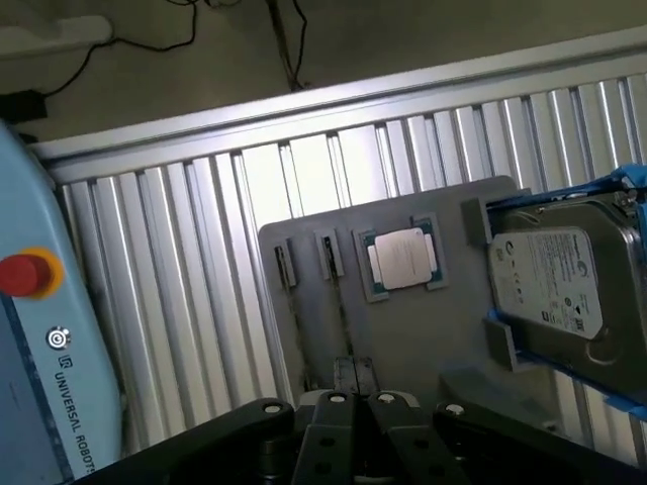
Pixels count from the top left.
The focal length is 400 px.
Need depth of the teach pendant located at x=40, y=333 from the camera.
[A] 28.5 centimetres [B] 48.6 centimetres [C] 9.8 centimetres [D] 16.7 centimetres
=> A
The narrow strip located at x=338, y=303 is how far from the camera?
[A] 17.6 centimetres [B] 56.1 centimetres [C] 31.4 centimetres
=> C
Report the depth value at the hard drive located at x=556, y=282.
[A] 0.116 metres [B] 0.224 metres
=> B
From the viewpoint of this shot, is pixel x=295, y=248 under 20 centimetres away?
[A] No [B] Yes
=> A
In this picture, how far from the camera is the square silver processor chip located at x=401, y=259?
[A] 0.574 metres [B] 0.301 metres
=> B
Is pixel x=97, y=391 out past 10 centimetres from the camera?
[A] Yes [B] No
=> A
